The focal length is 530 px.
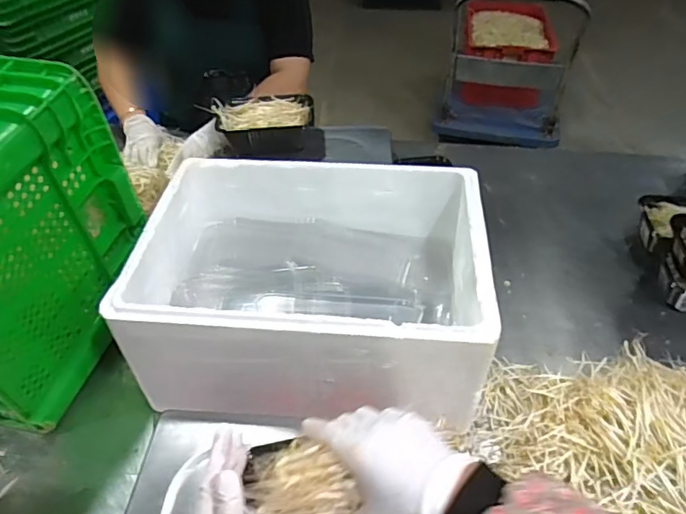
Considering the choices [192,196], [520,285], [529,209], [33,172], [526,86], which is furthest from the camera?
[526,86]

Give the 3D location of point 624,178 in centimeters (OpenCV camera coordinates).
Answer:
(59.7, -16.7, 112.9)

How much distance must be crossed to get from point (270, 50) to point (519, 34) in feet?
5.753

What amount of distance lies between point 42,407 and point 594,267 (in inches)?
35.29

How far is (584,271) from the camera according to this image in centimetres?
94.0

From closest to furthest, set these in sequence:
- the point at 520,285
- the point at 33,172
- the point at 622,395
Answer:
the point at 33,172 → the point at 622,395 → the point at 520,285

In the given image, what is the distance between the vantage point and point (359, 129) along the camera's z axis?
41.68 inches

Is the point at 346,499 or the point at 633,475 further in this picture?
the point at 633,475

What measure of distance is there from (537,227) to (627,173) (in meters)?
0.297

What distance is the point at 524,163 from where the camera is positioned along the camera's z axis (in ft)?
3.783

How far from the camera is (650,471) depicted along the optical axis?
654mm

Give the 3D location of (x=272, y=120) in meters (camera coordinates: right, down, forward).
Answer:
(-0.130, -0.253, 0.985)

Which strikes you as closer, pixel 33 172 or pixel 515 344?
pixel 33 172

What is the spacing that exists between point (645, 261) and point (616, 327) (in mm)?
166

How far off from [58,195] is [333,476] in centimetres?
49.5

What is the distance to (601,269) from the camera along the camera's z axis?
94.0cm

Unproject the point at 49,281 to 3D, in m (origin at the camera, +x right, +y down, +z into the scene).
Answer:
(-0.382, 0.032, 0.690)

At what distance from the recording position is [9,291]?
0.630m

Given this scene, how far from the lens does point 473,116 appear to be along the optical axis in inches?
99.73

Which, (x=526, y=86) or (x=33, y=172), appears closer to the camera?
(x=33, y=172)

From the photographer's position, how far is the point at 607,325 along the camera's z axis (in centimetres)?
86.2

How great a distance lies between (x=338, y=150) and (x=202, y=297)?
42.4 centimetres

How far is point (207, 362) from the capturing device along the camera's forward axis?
659mm
